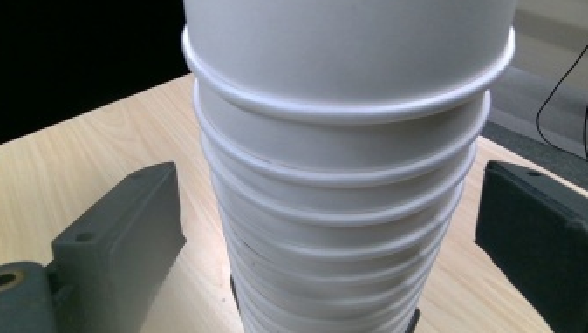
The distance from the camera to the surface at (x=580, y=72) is 1205 millimetres.
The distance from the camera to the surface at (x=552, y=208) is 76 millimetres.
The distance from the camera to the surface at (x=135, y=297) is 75 millimetres.
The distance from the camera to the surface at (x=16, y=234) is 395 millimetres.
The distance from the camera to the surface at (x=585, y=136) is 1349 millimetres.
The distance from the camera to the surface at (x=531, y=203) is 81 millimetres.
